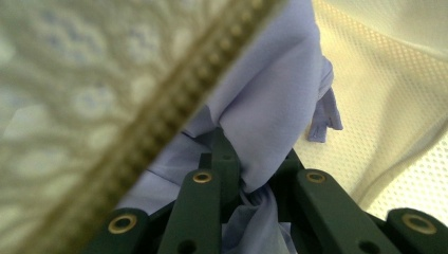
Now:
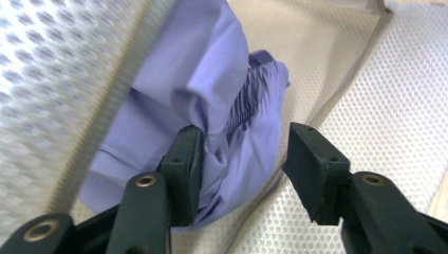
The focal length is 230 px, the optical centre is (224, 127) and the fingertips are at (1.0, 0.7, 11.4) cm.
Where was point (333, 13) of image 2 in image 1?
[395, 53]
